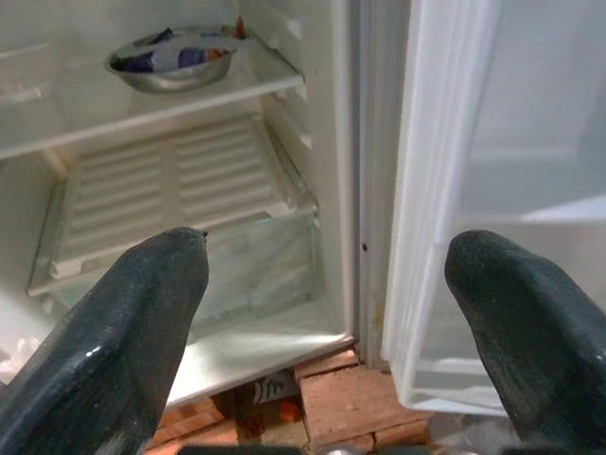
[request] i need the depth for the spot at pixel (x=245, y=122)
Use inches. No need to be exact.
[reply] ~27 inches
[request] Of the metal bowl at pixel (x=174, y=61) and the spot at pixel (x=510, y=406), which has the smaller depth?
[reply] the spot at pixel (x=510, y=406)
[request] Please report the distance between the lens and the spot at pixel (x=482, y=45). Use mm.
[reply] ~196 millimeters
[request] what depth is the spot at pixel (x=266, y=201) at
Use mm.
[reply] ~529 millimeters
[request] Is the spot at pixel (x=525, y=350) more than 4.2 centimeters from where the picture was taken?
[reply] yes
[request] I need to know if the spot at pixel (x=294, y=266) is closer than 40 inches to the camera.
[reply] yes
